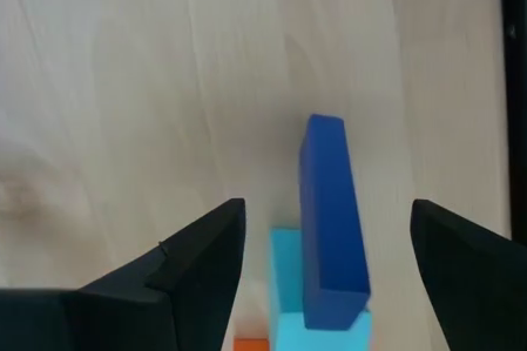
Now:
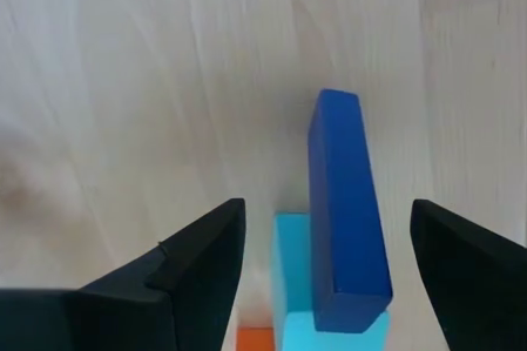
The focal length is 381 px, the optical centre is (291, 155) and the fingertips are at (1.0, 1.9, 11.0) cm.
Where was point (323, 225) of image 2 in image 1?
[311, 234]
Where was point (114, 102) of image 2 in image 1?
[123, 127]
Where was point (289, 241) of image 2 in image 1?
[283, 252]
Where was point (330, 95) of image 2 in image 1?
[318, 120]
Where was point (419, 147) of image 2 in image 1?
[400, 166]
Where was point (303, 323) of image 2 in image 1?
[294, 322]
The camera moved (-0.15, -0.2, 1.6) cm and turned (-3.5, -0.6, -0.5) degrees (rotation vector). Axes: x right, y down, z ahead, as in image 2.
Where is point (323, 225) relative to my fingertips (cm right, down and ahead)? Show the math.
Match in image 1: (311, 234)
Lens distortion: small
With the camera's turn undone = (311, 234) rotated by (3.5, 0.6, 0.5) degrees = (314, 210)
Shift in y = 210 − 225 = -15 px
Pixels from centre = 210 − 155 = 55 px
Depth = (focal length × move down − pixels from centre × move ahead) ÷ shift = (381 × (-0.2) − 55 × 1.6) ÷ (-15) = (-76.2 − 88) ÷ (-15) = -164.2 ÷ (-15) = 10.9 cm
Right of the camera = (x − centre x) × depth ÷ focal length = (323 − 291) × 10.9 ÷ 381 = 0.9 cm
Down from the camera = (y − centre y) × depth ÷ focal length = (225 − 155) × 10.9 ÷ 381 = 2.0 cm
From the fingertips = (right, down, depth) − fingertips = (0.9, 2.0, 10.9) − (1.0, 1.9, 11.0) = (-0.1, 0.1, -0.1) cm
If I closed now, would that point be between the fingertips? yes
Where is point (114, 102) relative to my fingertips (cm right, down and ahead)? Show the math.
Match in image 1: (123, 127)
Lens distortion: small
With the camera's turn undone = (123, 127) rotated by (3.5, 0.6, 0.5) degrees = (127, 102)
Shift in x = 127 − 114 = 13 px
Pixels from centre = 127 − 291 = -164 px
Depth = (focal length × move right − pixels from centre × move ahead) ÷ shift = (381 × (-0.15) − (-164) × 1.6) ÷ 13 = (-57.15 − (-262.4)) ÷ 13 = 205.25 ÷ 13 = 15.8 cm
Right of the camera = (x − centre x) × depth ÷ focal length = (114 − 291) × 15.8 ÷ 381 = -7.3 cm
Down from the camera = (y − centre y) × depth ÷ focal length = (102 − 155) × 15.8 ÷ 381 = -2.2 cm
From the fingertips = (right, down, depth) − fingertips = (-7.3, -2.2, 15.8) − (1.0, 1.9, 11.0) = (-8.3, -4.1, 4.8) cm
If I closed now, would that point be between the fingertips? no
